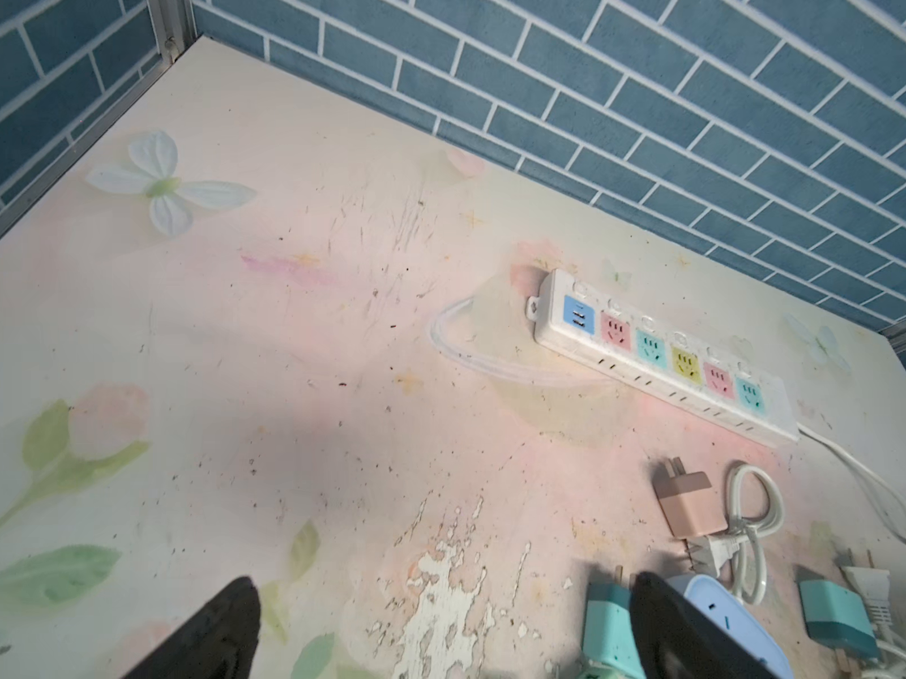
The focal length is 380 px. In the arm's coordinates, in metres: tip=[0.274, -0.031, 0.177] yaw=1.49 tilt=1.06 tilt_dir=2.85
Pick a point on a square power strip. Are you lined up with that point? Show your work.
Square power strip: at (590, 326)
Spot straight below the gripper: (347, 600)
Error right in the image: about 0.200 m
Error up in the image: about 0.214 m
Image right, in the arm's axes = (cos(yaw), sin(yaw)) = (cos(1.49), sin(1.49)) = (0.081, 0.997)
Image up, in the arm's axes = (-sin(yaw), cos(yaw)) = (-0.997, 0.081)
Move = error right * image right + error up * image up = 0.200 * (0.081, 0.997) + 0.214 * (-0.997, 0.081) = (-0.197, 0.217) m
Target = tip + move = (0.274, -0.031) + (-0.197, 0.217) = (0.077, 0.186) m
Distance to move = sqrt((-0.197)^2 + 0.217^2) = 0.293 m
Lined up (within 0.02 m)? 0.293 >= 0.02, so no
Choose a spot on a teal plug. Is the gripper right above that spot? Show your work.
Teal plug: at (836, 616)
Spot straight below the gripper: (347, 600)
Error right in the image: about 0.400 m
Error up in the image: about -0.011 m
Image right, in the arm's axes = (cos(yaw), sin(yaw)) = (cos(1.49), sin(1.49)) = (0.081, 0.997)
Image up, in the arm's axes = (-sin(yaw), cos(yaw)) = (-0.997, 0.081)
Move = error right * image right + error up * image up = 0.400 * (0.081, 0.997) + (-0.011) * (-0.997, 0.081) = (0.043, 0.398) m
Target = tip + move = (0.274, -0.031) + (0.043, 0.398) = (0.317, 0.367) m
Distance to move = sqrt(0.043^2 + 0.398^2) = 0.400 m
Lined up (within 0.02 m)? 0.400 >= 0.02, so no
